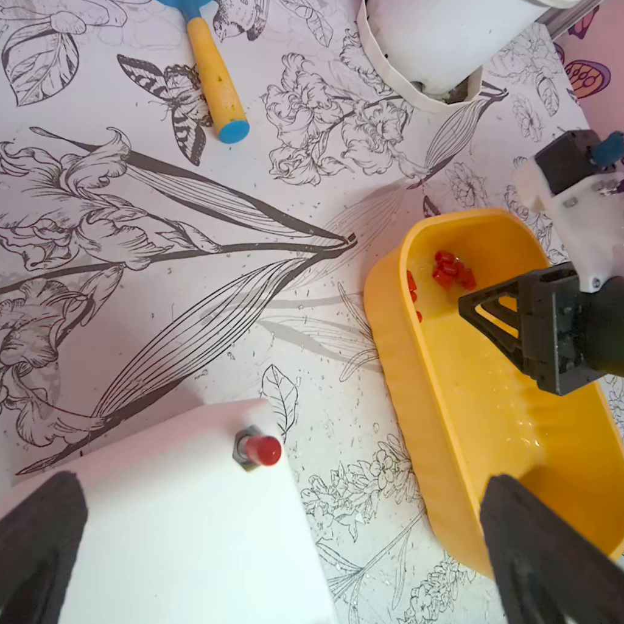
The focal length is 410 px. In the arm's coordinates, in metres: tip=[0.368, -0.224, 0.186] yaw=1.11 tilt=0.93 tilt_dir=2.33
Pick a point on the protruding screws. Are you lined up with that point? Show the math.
Protruding screws: at (243, 451)
Spot straight below the gripper: (211, 477)
Offset right in the image ≈ 0.012 m
Offset up in the image ≈ 0.008 m
Image right, in the arm's axes = (cos(yaw), sin(yaw)) = (cos(1.11), sin(1.11)) = (0.445, 0.896)
Image up, in the arm's axes = (-sin(yaw), cos(yaw)) = (-0.896, 0.445)
Move = offset right × image right + offset up × image up = 0.012 × (0.445, 0.896) + 0.008 × (-0.896, 0.445) = (-0.002, 0.014) m
New position = tip + move = (0.368, -0.224) + (-0.002, 0.014) = (0.366, -0.210) m
Length of the move = √((-0.002)² + 0.014²) = 0.014 m
Lined up (within 0.02 m)? 0.014 < 0.02, so yes
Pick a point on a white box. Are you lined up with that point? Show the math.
White box: at (163, 558)
Spot straight below the gripper: (211, 477)
Offset right in the image ≈ -0.015 m
Offset up in the image ≈ -0.023 m
Image right, in the arm's axes = (cos(yaw), sin(yaw)) = (cos(1.11), sin(1.11)) = (0.445, 0.896)
Image up, in the arm's axes = (-sin(yaw), cos(yaw)) = (-0.896, 0.445)
Move = offset right × image right + offset up × image up = -0.015 × (0.445, 0.896) + (-0.023) × (-0.896, 0.445) = (0.014, -0.024) m
New position = tip + move = (0.368, -0.224) + (0.014, -0.024) = (0.382, -0.248) m
Length of the move = √(0.014² + (-0.024)²) = 0.028 m
Lined up (within 0.02 m)? 0.028 ≥ 0.02, so no
